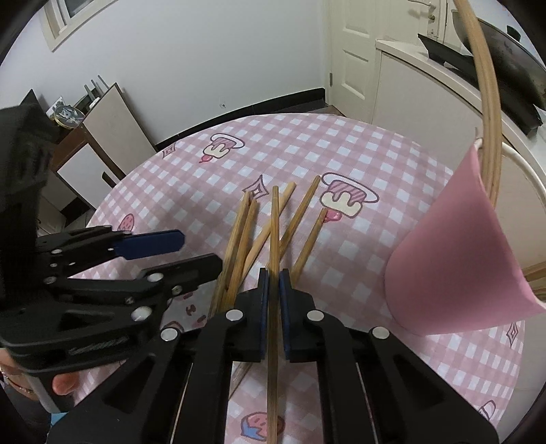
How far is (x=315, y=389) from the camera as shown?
10.4 cm

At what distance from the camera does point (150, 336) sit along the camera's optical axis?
0.208ft

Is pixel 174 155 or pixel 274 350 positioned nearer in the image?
pixel 274 350

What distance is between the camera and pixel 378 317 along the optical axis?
4.79 inches

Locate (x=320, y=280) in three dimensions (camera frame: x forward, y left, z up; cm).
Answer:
(14.2, -3.4, -4.1)

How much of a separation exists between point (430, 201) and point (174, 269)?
21.2 centimetres

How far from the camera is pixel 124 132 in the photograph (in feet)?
2.874

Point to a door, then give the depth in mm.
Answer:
(351,51), 874 mm

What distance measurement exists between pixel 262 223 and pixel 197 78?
1375 millimetres

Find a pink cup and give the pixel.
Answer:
(454, 260)

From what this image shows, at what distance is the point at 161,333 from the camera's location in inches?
2.51

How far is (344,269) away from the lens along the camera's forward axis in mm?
143

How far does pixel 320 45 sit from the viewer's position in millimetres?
1068

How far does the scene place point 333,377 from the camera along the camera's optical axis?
0.048 m

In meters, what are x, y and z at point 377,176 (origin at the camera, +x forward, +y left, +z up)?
(0.178, -0.100, 0.044)

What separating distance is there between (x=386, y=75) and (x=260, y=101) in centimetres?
126.2

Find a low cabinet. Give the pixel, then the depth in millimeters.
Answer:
(99,137), 636 millimeters

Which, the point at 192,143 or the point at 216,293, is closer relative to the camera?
the point at 216,293

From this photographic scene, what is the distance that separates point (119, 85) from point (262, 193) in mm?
1435
